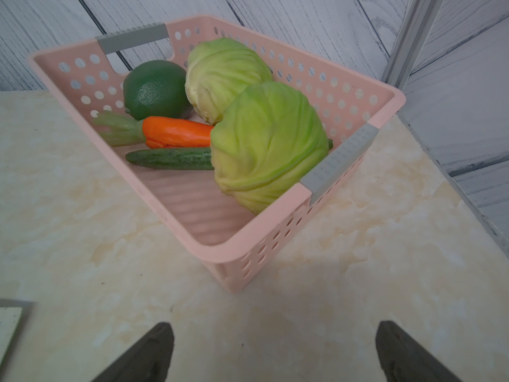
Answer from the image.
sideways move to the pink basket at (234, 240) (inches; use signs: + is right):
-0.7
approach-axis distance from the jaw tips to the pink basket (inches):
0.6
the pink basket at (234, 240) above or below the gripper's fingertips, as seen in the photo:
above
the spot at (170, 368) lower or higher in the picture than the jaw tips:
lower
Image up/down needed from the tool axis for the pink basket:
up
